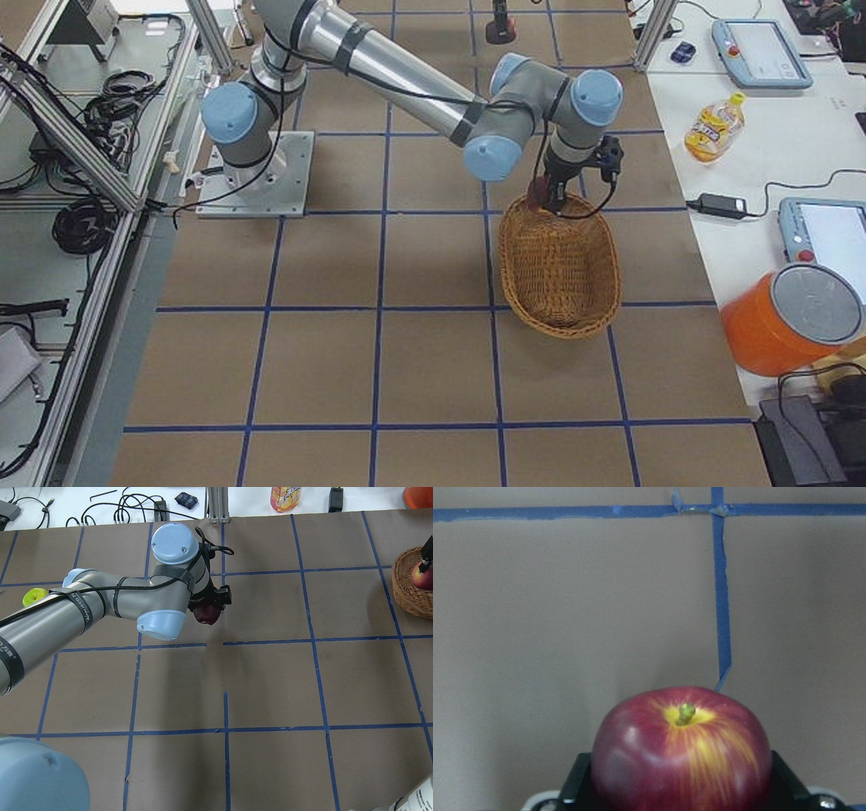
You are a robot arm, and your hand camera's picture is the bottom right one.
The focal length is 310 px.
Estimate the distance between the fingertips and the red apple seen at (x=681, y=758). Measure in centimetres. 2.9 cm.
